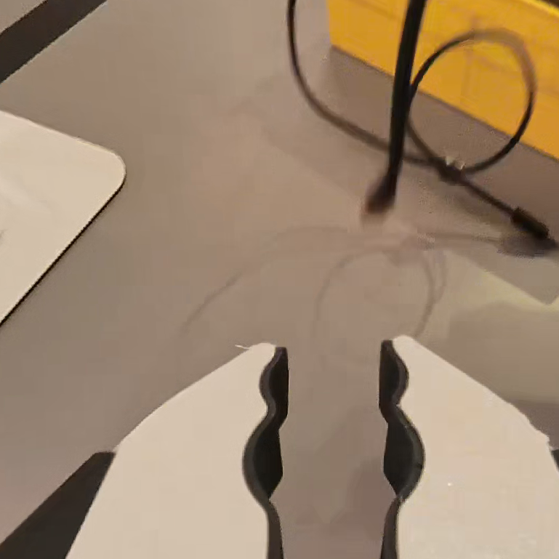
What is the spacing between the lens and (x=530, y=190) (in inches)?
17.05

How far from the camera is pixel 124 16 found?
1.953 ft

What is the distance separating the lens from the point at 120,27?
0.584m

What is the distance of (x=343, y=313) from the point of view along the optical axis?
37.7cm
